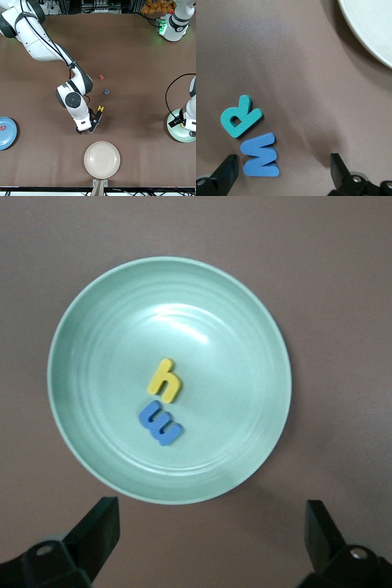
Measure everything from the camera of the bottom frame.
Compared with the jaws, is the green plate seen at <238, 343> on the left or the right? Use a full sentence. Measured against the claw, the green plate seen at <238, 343> lies right.
Which way, up or down in the wrist camera picture, should the jaws move so they point straight at the green plate seen at <238, 343>? Use a full sentence. Judging by the wrist camera, the tool tip reaches alignment with the green plate seen at <238, 343> by moving up.
Estimate how far from the lens the green plate seen at <238, 343> is. In mm, please. Use a full sentence. From where the picture was taken, the green plate seen at <238, 343> is about 262 mm away.
